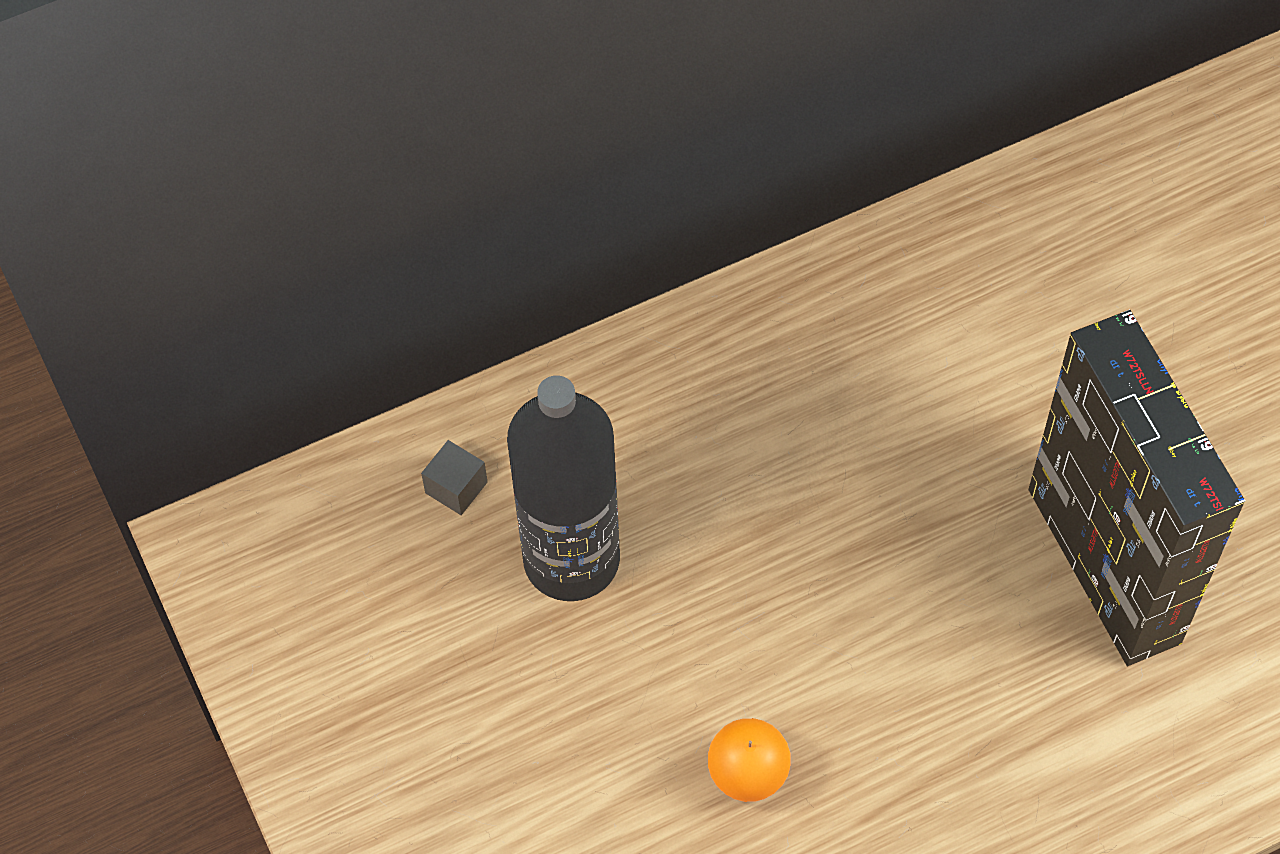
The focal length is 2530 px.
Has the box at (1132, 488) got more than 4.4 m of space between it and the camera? No
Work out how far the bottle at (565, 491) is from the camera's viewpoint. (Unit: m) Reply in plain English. That's 2.08 m.
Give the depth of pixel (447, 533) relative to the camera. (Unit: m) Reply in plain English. 2.30 m or so.
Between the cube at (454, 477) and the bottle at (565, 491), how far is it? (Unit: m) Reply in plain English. Best guess: 0.23 m.
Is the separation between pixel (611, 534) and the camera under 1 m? No
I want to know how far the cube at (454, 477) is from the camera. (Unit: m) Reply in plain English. Roughly 2.28 m.
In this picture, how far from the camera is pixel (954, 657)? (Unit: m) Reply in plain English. Around 2.24 m.
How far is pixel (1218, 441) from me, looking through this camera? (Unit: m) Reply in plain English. The depth is 2.34 m.
